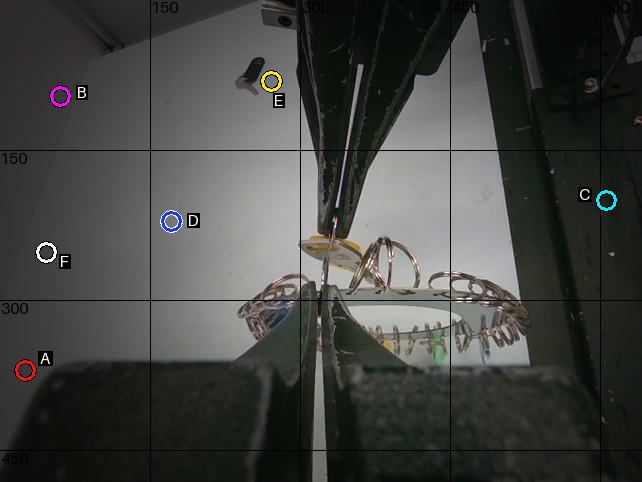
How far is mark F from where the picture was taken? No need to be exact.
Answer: roughly 23 inches
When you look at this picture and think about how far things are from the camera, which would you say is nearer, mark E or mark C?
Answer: mark C
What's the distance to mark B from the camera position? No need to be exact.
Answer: roughly 28 inches
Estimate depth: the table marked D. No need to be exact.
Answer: roughly 21 inches
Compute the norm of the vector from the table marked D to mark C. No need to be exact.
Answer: roughly 19 inches
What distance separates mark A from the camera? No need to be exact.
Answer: roughly 20 inches
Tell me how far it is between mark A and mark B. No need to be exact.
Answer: roughly 19 inches
